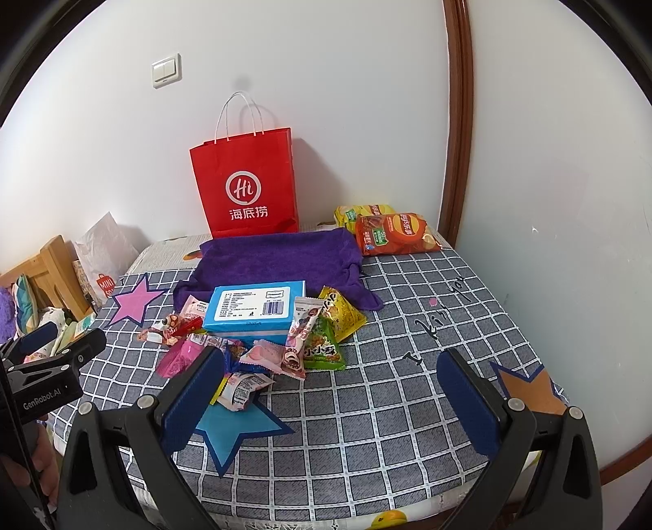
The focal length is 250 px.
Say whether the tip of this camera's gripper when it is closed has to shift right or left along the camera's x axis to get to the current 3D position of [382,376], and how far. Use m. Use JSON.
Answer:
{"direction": "right", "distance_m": 0.069}

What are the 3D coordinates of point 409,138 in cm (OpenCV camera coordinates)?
(21.9, -39.2, 60.7)

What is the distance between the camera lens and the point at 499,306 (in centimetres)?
41.1

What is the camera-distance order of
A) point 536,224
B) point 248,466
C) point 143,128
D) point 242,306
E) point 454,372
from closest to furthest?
point 454,372 → point 248,466 → point 242,306 → point 536,224 → point 143,128

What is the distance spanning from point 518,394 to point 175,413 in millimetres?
401

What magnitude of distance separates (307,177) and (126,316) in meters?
0.57

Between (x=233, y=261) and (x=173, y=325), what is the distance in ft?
0.80

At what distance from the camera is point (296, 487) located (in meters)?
0.20

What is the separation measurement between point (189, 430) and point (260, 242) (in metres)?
0.54

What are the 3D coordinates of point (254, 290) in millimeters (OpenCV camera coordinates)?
(-123, 21, 385)

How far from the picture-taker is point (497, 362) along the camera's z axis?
312 mm

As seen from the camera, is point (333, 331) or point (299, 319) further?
point (333, 331)

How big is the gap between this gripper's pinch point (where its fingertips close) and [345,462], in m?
0.20

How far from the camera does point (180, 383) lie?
0.241 feet

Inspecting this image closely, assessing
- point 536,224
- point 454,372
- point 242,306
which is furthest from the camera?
point 536,224

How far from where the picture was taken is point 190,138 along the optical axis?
520mm

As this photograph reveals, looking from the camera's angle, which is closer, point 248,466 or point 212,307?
point 248,466

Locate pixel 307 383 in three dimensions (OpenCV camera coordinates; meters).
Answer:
(-0.032, 0.143, 0.316)

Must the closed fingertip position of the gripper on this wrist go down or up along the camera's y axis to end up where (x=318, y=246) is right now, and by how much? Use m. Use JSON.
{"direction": "up", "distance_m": 0.108}

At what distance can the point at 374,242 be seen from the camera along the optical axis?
0.54 m

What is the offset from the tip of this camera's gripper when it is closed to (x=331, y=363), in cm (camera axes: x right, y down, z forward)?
(-0.1, 8.3, 20.9)

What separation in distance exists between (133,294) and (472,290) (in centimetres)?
76.3

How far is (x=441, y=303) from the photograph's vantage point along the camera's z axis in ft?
1.40

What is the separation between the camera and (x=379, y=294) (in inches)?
17.94

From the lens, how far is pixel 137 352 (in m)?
0.34

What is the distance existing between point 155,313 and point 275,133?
1.488 ft

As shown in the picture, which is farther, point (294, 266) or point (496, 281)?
point (496, 281)
